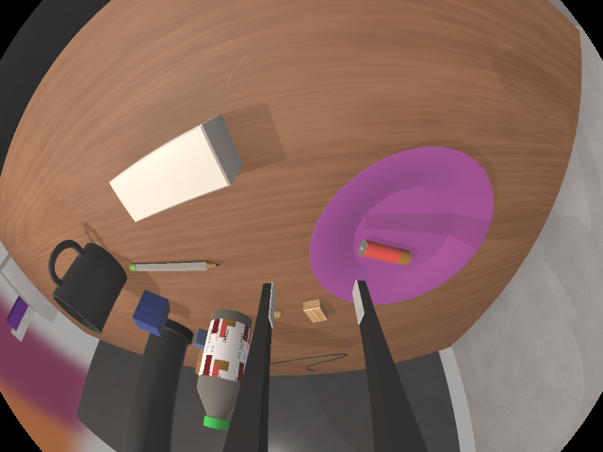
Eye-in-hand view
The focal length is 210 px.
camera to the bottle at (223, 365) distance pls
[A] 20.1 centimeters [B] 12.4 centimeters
[A]
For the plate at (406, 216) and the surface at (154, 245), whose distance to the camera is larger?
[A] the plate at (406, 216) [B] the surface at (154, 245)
[B]
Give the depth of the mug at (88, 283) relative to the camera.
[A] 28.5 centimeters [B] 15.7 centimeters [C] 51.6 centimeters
[B]
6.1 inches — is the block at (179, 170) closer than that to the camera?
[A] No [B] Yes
[B]
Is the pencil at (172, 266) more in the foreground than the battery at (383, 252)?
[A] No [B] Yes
[A]
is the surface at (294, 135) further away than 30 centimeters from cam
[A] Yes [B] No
[B]
